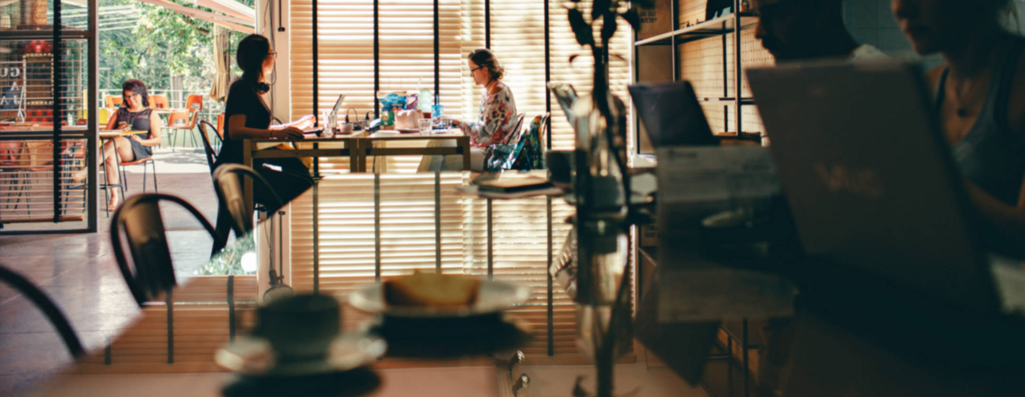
1. In this image, is the wooden table at 357,148 over 300 cm away from the camera?
A) Yes
B) No
A
2. Length of the straight line joining the coffee mug on table at 299,327 and the wooden table at 357,148?
A) 399 cm
B) 258 cm
A
3. Tell me the distance from the viewpoint to the spot at pixel 500,110.
A) 557 cm
B) 1216 cm
C) 2655 cm
A
4. Give me the range from the camera to the laptop at 671,115.
A) 127 cm
B) 373 cm
C) 218 cm
D) 74 cm
C
5. Tell me how far it is between the laptop at 671,115 and the plate with pastry at 439,296.
A) 251 cm
B) 122 cm
B
6. How far do you reckon the open laptop screen at 872,175 is from the spot at pixel 719,211?
A) 48 cm
B) 80 cm
A
7. Depth order question: does the coffee mug on table at 299,327 come after the open laptop screen at 872,175 going away from the camera?
A) Yes
B) No
B
